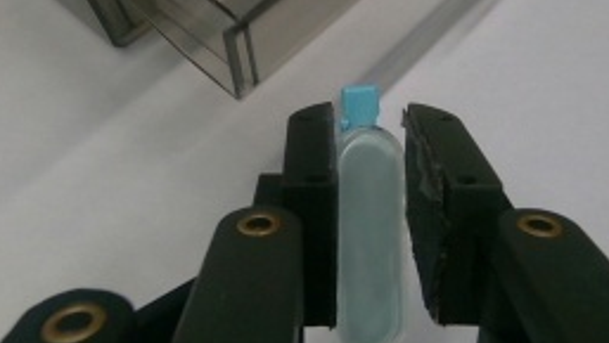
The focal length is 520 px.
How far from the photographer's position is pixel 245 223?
0.253 ft

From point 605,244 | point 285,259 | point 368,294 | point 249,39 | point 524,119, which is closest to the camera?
point 285,259

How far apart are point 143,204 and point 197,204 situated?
0.059ft

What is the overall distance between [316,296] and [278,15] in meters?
0.080

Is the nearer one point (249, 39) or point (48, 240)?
point (249, 39)

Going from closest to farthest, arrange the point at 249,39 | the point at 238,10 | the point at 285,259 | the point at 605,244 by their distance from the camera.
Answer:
the point at 285,259 → the point at 249,39 → the point at 605,244 → the point at 238,10

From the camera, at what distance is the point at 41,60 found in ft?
0.676

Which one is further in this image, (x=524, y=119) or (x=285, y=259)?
(x=524, y=119)

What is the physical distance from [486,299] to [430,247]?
0.042 ft

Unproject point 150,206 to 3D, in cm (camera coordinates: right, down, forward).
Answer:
(-5.0, 1.2, 17.2)

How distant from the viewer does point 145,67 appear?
20.0 centimetres

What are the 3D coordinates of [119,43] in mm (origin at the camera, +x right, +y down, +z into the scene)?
(-71, -50, 202)

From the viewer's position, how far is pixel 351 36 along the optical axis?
0.200m

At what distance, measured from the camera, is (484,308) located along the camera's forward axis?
79mm

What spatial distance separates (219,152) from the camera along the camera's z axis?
0.590 ft

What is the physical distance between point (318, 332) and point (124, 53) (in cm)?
13.1

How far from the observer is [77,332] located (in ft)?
0.201

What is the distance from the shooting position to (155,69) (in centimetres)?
19.9

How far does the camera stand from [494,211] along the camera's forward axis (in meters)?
0.078

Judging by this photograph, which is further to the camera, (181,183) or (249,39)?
(181,183)

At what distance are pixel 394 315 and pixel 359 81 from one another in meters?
0.114

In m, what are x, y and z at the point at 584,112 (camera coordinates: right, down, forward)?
(0.100, -0.021, 0.177)

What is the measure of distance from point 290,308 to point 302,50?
0.151 m
